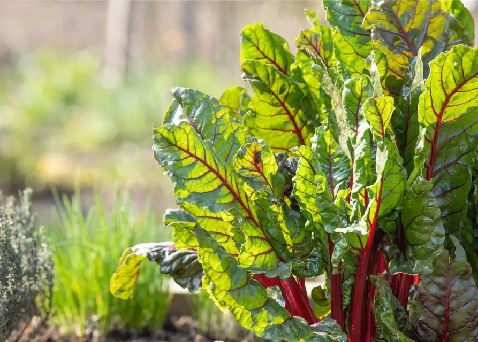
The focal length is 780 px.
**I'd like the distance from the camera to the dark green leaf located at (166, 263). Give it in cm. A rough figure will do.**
99 cm

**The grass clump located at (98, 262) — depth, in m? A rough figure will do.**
1.23 m

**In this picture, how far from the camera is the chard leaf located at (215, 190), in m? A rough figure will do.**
0.86 m

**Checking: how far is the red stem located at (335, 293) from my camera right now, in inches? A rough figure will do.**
35 in

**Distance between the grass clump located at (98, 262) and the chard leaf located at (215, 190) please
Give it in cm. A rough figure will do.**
44 cm

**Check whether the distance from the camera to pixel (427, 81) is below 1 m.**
yes

